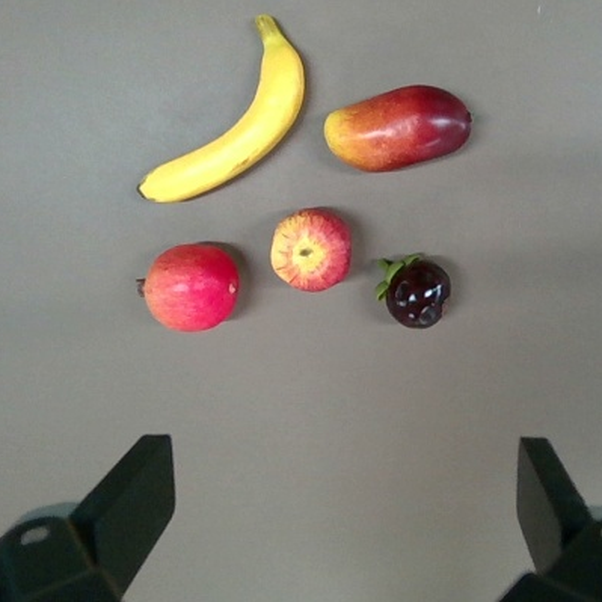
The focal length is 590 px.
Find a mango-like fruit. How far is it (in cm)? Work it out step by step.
Pixel: (402, 127)
Edges: (329, 148), (467, 108)
Size in pixels = sqrt((467 - 329)^2 + (148 - 108)^2) = 144 px
Physical size ≈ 11.9 cm
Distance = focal length * physical size / size in pixels = 590 * 11.9 / 144 = 48.8 cm
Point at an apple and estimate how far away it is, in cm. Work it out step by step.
Pixel: (311, 239)
Edges: (310, 208), (310, 290)
Size in pixels = 290 - 208 = 82 px
Physical size ≈ 6.8 cm
Distance = focal length * physical size / size in pixels = 590 * 6.8 / 82 = 48.9 cm
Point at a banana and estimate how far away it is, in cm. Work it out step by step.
Pixel: (211, 165)
Edges: (184, 199), (292, 46)
Size in pixels = sqrt((292 - 184)^2 + (199 - 46)^2) = 187 px
Physical size ≈ 16.2 cm
Distance = focal length * physical size / size in pixels = 590 * 16.2 / 187 = 51.1 cm
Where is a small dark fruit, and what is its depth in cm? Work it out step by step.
Pixel: (415, 285)
Edges: (407, 326), (419, 255)
Size in pixels = sqrt((419 - 407)^2 + (326 - 255)^2) = 72 px
Physical size ≈ 6.3 cm
Distance = focal length * physical size / size in pixels = 590 * 6.3 / 72 = 51.6 cm
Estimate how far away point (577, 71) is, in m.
0.51
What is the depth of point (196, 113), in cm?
52.6
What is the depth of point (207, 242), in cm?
54.7
